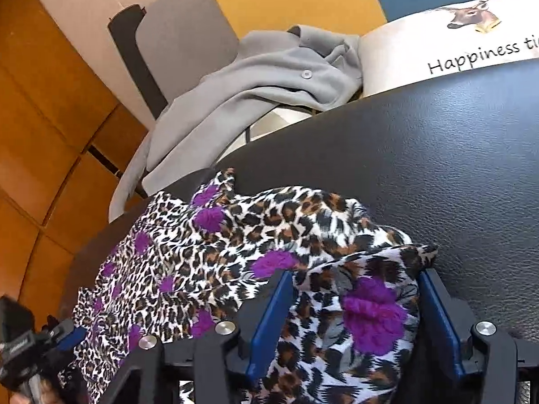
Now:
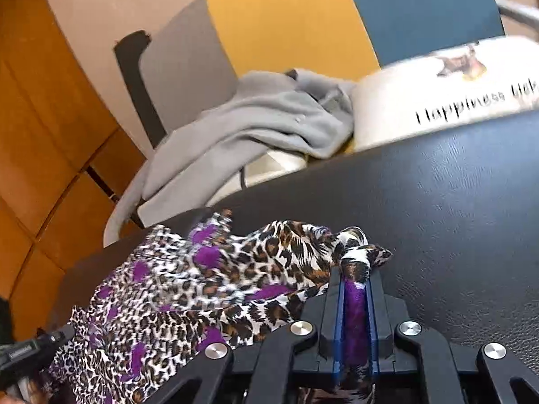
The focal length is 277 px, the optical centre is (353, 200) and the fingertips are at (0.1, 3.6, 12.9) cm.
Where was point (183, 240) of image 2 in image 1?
[185, 205]
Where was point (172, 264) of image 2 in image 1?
[173, 231]
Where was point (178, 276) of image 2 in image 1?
[179, 244]
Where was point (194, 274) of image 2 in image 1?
[195, 240]
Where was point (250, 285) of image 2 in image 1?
[253, 250]
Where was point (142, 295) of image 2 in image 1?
[144, 268]
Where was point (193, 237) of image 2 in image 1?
[194, 201]
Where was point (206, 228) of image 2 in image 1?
[207, 189]
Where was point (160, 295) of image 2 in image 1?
[162, 266]
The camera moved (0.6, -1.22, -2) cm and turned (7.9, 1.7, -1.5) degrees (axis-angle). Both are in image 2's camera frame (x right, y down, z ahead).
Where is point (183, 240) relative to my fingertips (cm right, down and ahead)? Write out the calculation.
Match in image 1: (185, 205)
Lens distortion: too large to triangulate
Estimated depth ≈ 25.7 cm
Right of the camera ≈ -18.4 cm
Down from the camera ≈ 4.4 cm
From the fingertips = (right, down, depth) - fingertips = (-18.4, 4.4, 25.7) - (0.1, 3.6, 12.9) = (-18.5, 0.8, 12.8) cm
Would the fingertips close on that exact spot? no
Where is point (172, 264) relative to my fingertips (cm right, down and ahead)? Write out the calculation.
Match in image 1: (173, 231)
Lens distortion: too large to triangulate
Estimated depth ≈ 23.2 cm
Right of the camera ≈ -18.4 cm
Down from the camera ≈ 6.5 cm
From the fingertips = (right, down, depth) - fingertips = (-18.4, 6.5, 23.2) - (0.1, 3.6, 12.9) = (-18.5, 2.9, 10.3) cm
Would the fingertips close on that exact spot? no
